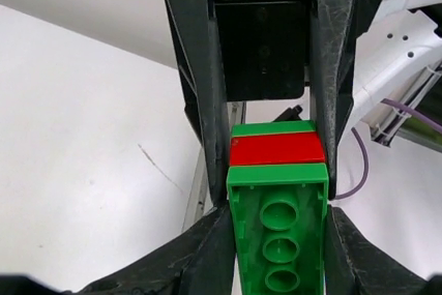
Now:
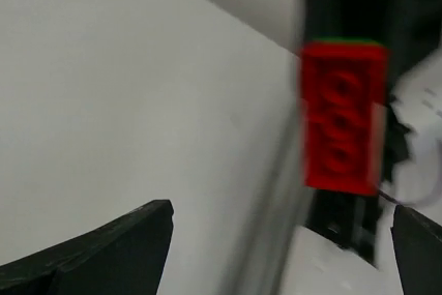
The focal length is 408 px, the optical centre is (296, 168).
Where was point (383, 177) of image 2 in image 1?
hidden
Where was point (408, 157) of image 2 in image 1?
hidden
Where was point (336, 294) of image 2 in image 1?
out of view
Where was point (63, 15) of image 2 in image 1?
out of view
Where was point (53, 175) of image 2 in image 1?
out of view
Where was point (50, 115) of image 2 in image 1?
out of view
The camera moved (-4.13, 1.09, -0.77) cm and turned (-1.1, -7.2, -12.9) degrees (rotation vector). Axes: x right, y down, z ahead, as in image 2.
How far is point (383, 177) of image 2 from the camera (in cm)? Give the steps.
In image 1: hidden, so can't triangulate
Depth by eye ~ 49.7 cm
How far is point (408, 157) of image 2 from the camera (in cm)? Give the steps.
In image 1: hidden, so can't triangulate
Depth by eye ~ 49.0 cm
